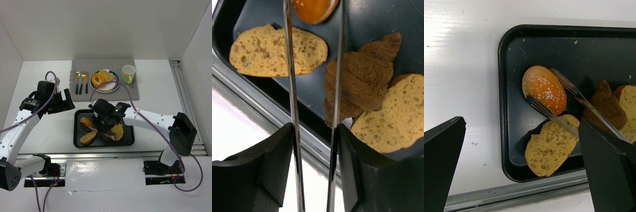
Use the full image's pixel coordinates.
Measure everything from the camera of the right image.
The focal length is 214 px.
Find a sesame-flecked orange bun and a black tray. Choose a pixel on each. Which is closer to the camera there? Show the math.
Sesame-flecked orange bun: pixel (544, 89), depth ≈ 28.9 cm
Black tray: pixel (627, 48), depth ≈ 36.9 cm
Comparison: 28.9 < 36.9
Closer: sesame-flecked orange bun
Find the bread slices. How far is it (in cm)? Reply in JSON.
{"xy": [551, 146], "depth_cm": 33.4}
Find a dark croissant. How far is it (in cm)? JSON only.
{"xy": [606, 105], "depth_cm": 33.0}
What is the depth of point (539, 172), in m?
0.322
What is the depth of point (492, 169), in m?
0.341
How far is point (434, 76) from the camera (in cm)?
27.8
